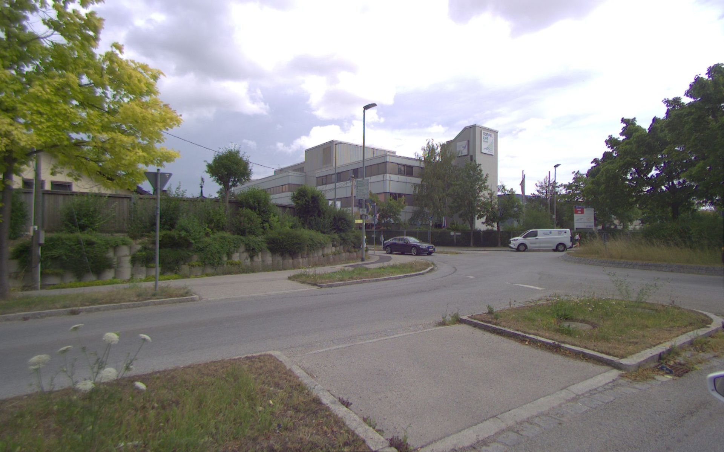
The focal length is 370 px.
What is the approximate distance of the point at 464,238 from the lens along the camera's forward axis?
136 ft

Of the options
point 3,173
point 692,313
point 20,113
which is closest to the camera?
point 692,313

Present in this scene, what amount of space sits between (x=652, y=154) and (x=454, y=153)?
125 feet

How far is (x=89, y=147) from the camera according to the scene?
8.87 metres

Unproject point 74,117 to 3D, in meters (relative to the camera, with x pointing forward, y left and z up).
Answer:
(7.30, 5.71, 2.11)

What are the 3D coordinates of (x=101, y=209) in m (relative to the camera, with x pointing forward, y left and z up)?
(14.88, 10.55, 0.74)

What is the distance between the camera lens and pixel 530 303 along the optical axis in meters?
6.89

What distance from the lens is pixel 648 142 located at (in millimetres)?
20419

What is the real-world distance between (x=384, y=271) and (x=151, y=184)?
7.49m

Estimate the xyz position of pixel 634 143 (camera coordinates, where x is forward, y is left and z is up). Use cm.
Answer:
(2118, -1538, 466)

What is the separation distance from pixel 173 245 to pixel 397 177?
44.4 m

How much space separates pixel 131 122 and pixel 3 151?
7.89ft

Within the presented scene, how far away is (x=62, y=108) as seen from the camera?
7.41 metres

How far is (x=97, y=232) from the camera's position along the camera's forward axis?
44.3 feet

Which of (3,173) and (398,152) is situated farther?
(398,152)

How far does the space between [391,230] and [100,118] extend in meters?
38.6

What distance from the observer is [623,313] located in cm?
612

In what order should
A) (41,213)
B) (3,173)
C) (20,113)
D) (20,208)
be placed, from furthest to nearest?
(41,213) → (20,208) → (3,173) → (20,113)

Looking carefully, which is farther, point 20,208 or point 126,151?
point 20,208

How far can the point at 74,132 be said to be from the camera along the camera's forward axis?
25.4 feet

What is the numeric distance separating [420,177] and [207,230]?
41481 mm

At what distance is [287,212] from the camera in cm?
1905

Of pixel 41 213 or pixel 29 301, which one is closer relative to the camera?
pixel 29 301
